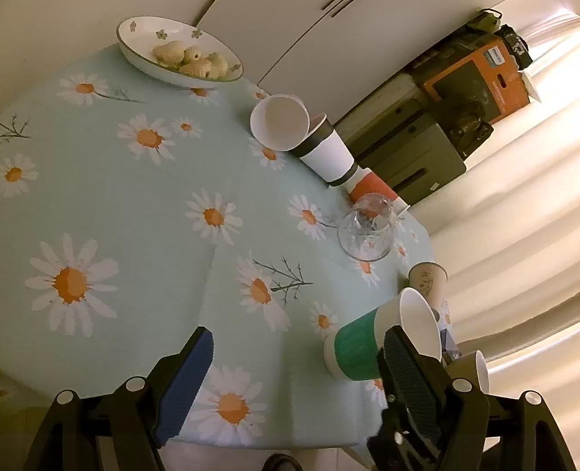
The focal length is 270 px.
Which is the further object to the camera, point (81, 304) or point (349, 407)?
point (349, 407)

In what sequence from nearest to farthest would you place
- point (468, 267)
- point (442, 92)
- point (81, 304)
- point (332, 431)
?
1. point (81, 304)
2. point (332, 431)
3. point (468, 267)
4. point (442, 92)

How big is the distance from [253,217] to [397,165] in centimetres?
105.2

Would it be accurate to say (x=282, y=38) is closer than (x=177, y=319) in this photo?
No

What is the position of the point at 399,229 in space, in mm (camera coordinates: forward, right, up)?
(533, 226, 16)

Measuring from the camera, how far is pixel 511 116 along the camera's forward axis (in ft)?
3.200

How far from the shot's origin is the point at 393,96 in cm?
122.4

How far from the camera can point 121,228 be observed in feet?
0.547

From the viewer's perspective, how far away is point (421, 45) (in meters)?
1.077

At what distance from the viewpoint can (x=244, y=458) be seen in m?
0.453

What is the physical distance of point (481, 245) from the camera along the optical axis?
936 millimetres

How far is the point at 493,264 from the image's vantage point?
2.793 ft

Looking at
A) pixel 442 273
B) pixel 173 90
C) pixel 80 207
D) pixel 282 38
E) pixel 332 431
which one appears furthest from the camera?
pixel 282 38

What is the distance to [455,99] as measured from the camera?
3.112ft

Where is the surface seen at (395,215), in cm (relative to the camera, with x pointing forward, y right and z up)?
(37.7, 15.4, 3.2)

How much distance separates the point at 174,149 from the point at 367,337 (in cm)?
24.1

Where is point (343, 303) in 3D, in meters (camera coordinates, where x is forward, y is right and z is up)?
(0.290, 0.059, -0.074)

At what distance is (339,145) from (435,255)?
0.976m

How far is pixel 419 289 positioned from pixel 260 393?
0.978ft

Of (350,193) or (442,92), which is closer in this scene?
(350,193)

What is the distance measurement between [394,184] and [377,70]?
26.44 inches

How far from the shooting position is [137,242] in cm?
17.1

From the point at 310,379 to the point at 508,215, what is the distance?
3.724 ft
